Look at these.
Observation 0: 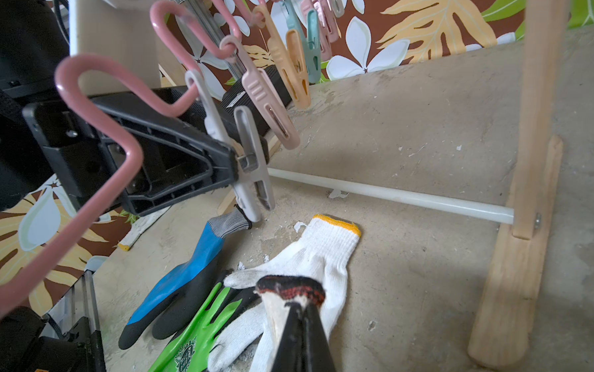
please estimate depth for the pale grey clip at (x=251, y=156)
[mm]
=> approximately 131 millimeters
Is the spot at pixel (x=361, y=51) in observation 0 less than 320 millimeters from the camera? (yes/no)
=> no
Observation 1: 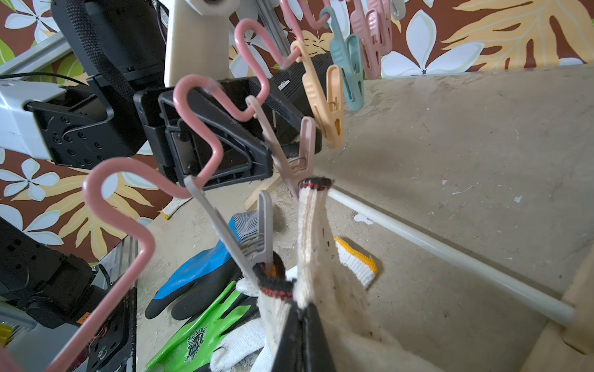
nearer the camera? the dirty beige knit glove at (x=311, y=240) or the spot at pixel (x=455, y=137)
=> the dirty beige knit glove at (x=311, y=240)
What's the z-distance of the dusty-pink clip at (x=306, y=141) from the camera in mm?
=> approximately 156 millimeters
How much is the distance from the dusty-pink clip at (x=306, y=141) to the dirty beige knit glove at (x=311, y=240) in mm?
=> approximately 71 millimeters
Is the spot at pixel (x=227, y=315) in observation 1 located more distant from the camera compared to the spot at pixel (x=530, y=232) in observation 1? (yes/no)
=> yes
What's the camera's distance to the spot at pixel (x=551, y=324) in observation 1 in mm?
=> approximately 156 millimeters
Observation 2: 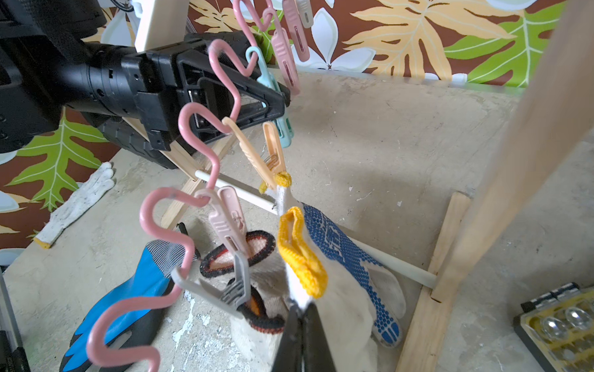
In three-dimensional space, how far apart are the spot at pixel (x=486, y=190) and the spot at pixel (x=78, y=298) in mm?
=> approximately 588 millimeters
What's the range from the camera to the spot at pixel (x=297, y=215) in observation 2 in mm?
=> approximately 113 millimeters
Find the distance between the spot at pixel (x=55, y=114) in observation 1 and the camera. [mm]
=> approximately 201 millimeters
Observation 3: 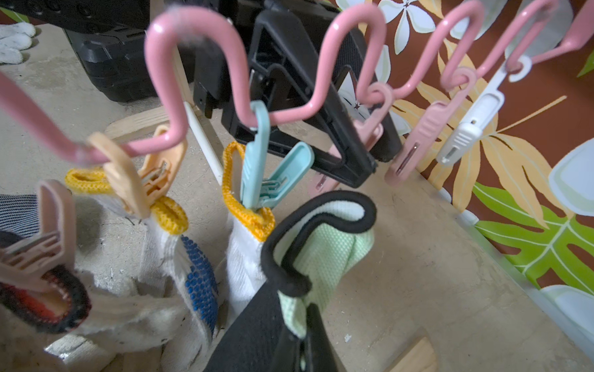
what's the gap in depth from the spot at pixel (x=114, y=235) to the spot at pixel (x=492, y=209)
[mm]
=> approximately 56 millimeters
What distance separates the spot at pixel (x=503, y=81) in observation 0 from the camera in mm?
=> approximately 309 millimeters
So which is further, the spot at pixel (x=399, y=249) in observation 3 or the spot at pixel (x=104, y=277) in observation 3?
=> the spot at pixel (x=399, y=249) in observation 3
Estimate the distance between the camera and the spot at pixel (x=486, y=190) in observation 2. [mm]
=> approximately 82 millimeters
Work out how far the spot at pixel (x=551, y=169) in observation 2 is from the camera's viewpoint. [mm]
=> approximately 63 millimeters
